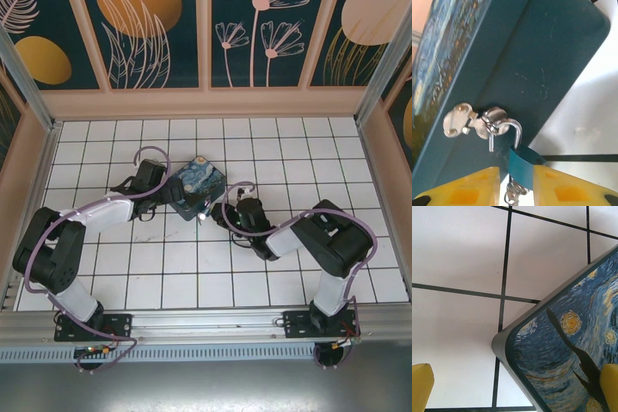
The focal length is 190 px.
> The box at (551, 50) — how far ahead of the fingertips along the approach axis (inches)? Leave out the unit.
1.5
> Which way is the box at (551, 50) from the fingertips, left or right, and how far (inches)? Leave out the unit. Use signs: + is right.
+0.8
